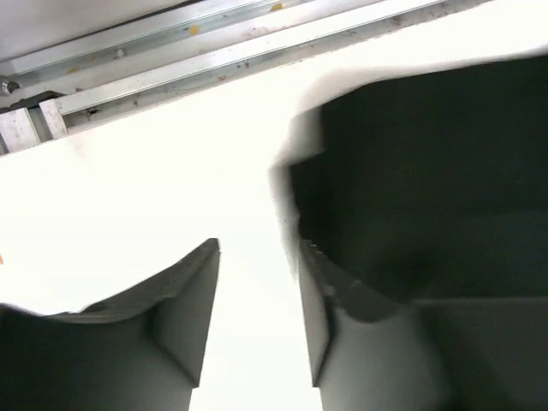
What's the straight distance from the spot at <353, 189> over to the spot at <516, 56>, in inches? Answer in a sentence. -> The distance separating the spot at <353, 189> and the spot at <516, 56> is roughly 5.0 in.
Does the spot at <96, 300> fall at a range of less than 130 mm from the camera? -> no
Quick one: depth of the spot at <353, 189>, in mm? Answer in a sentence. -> The distance from the camera to the spot at <353, 189> is 213 mm.
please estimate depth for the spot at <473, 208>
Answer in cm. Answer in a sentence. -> Looking through the camera, the spot at <473, 208> is about 21.5 cm away.
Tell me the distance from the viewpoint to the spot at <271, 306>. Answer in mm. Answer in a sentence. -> Measured from the camera, the spot at <271, 306> is 225 mm away.
